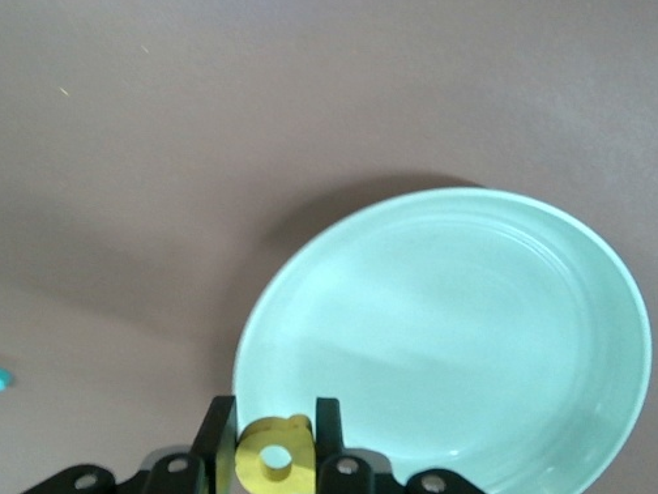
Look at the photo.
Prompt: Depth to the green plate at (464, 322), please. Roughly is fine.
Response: 0.26 m

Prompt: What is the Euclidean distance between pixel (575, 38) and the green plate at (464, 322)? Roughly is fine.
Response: 0.14 m

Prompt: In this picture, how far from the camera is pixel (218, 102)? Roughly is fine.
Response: 0.22 m

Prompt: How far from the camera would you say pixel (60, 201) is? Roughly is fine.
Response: 0.23 m

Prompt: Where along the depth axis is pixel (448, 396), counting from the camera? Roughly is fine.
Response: 0.27 m

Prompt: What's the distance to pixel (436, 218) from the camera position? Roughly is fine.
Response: 0.23 m

